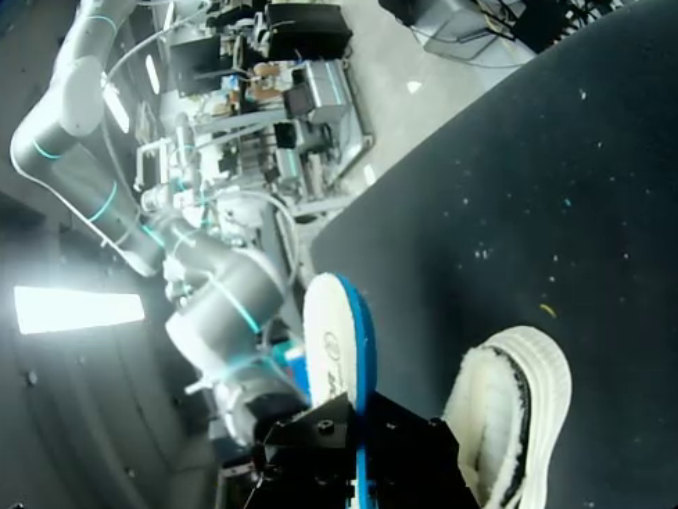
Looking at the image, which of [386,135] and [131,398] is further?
[131,398]

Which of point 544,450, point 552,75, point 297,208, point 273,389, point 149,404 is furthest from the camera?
point 149,404

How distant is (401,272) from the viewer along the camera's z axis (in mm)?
341

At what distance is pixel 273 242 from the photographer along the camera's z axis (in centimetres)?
147.8

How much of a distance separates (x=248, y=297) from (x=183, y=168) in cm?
160.1

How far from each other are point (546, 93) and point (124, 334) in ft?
16.873

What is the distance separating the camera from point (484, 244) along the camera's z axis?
20.5 cm

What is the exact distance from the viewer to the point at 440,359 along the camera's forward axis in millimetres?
295

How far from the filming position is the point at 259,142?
12.338 feet

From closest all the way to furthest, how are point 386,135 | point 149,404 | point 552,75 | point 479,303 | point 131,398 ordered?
1. point 552,75
2. point 479,303
3. point 386,135
4. point 131,398
5. point 149,404

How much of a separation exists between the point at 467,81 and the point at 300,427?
48.98 inches

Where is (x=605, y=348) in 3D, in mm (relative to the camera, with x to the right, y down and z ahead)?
(156, 50, 113)

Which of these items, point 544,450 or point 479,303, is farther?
point 479,303

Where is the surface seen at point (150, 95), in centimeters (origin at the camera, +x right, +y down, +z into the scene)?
(-418.8, -368.0, 481.2)

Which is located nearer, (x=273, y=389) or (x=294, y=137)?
(x=273, y=389)

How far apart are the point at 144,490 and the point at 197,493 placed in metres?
1.220

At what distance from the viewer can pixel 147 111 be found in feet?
16.272

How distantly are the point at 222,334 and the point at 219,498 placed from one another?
5.236m

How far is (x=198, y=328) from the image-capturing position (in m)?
0.336

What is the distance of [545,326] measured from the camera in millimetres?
159

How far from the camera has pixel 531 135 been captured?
5.61 inches

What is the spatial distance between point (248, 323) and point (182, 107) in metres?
6.638

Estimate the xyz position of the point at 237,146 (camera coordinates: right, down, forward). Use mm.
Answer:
(-1335, -1451, 3545)
